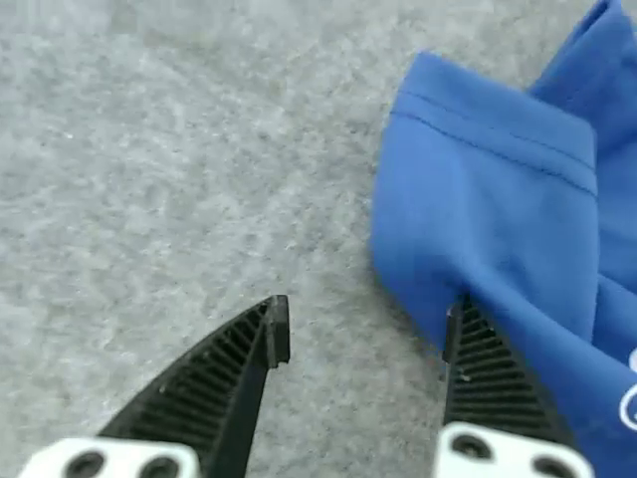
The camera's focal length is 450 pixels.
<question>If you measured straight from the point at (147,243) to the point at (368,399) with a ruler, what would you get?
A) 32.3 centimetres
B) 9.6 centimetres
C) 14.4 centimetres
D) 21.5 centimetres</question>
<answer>B</answer>
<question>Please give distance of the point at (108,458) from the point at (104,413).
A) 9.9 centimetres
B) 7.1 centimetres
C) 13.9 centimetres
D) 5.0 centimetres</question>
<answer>A</answer>
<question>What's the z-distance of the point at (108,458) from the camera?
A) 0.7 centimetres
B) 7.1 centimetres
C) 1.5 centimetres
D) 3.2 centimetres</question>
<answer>B</answer>
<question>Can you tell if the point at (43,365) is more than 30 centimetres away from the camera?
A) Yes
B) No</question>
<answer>B</answer>
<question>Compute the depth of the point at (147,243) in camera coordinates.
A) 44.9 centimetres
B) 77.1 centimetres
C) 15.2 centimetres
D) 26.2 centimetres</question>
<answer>C</answer>
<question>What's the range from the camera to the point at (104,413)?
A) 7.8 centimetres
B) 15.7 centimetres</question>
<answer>B</answer>
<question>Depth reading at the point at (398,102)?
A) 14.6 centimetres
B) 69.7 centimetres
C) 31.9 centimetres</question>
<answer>A</answer>
